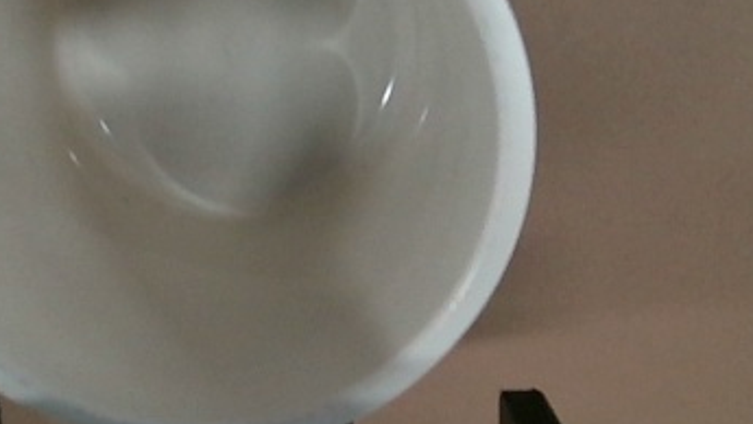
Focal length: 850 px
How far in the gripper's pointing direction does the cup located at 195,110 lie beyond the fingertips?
Around 46 mm forward.
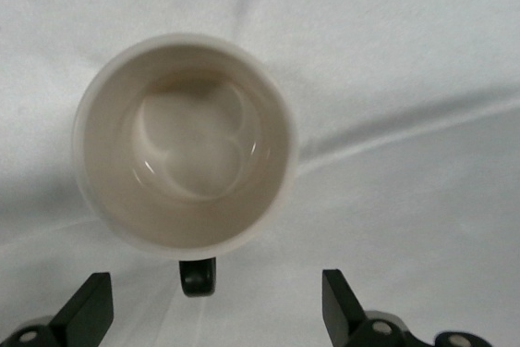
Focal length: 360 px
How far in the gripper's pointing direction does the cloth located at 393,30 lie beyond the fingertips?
Around 87 mm forward.
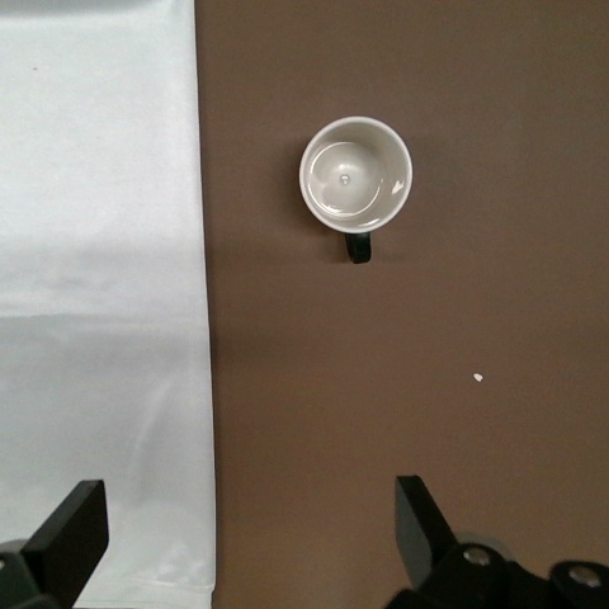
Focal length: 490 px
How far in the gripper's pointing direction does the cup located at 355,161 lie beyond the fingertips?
Around 344 mm forward.
